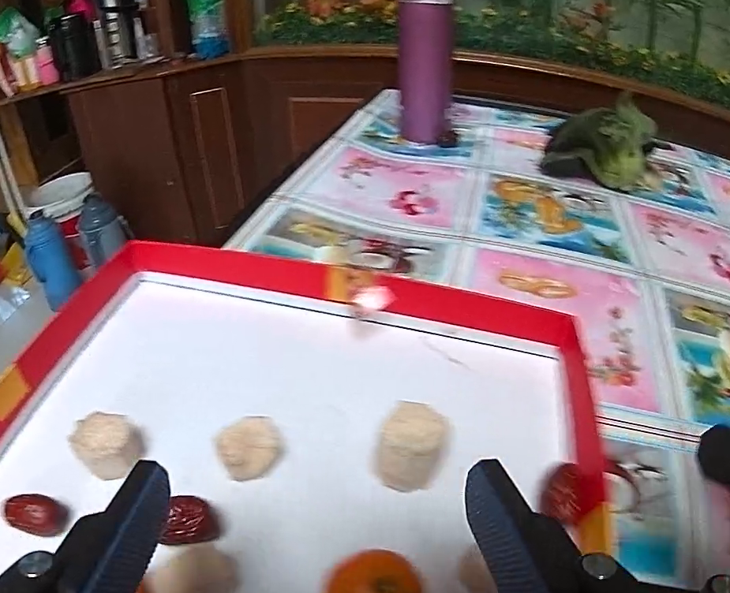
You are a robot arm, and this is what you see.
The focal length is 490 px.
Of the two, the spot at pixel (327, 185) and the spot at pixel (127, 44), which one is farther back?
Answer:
The spot at pixel (127, 44).
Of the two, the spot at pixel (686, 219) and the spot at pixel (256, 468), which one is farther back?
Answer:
The spot at pixel (686, 219).
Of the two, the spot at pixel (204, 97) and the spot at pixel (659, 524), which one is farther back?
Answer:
The spot at pixel (204, 97).
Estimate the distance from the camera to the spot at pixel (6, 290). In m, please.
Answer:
1.587 metres.
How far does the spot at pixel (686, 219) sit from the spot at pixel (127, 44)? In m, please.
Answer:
1.703 metres.
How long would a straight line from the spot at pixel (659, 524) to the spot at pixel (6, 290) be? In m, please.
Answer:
2.129 metres.
